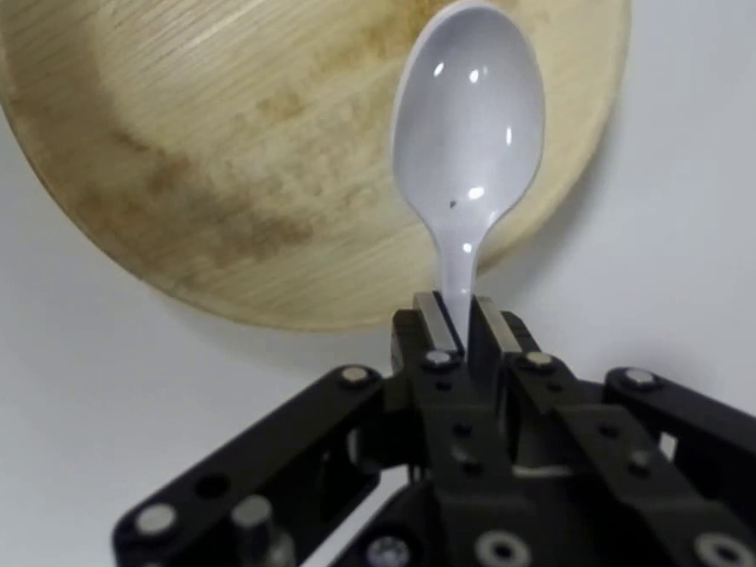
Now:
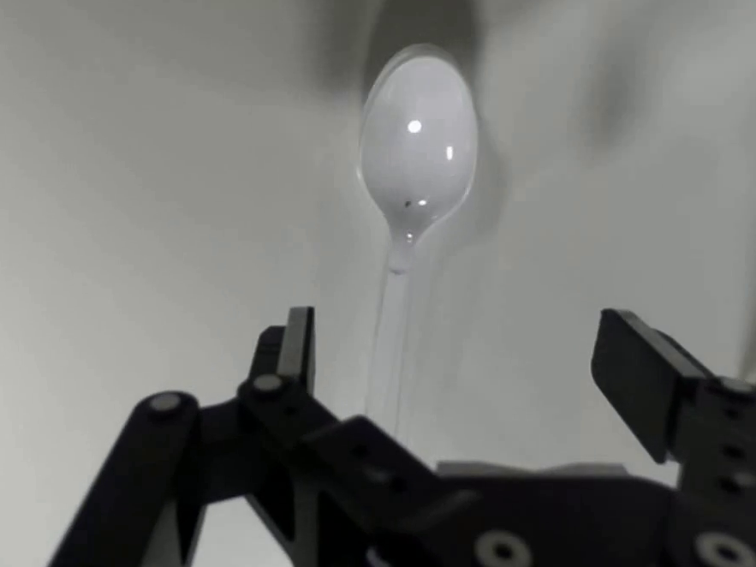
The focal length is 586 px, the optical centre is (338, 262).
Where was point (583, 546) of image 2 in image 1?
on the gripper
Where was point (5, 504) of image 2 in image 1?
out of view
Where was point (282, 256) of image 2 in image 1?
hidden
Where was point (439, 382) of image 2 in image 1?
hidden
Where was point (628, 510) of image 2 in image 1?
on the gripper
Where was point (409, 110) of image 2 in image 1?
moved
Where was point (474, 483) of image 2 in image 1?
on the gripper
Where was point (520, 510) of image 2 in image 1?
on the gripper
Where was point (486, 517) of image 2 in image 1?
on the gripper
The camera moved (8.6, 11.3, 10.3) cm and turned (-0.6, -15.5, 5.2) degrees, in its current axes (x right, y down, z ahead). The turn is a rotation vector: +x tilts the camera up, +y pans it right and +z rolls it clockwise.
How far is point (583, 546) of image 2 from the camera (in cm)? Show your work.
In image 1: it moves with the camera, so can't triangulate
Depth by eye ≈ 7.4 cm
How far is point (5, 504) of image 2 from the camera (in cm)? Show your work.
In image 1: out of view, so can't triangulate
Depth by eye ≈ 27.2 cm
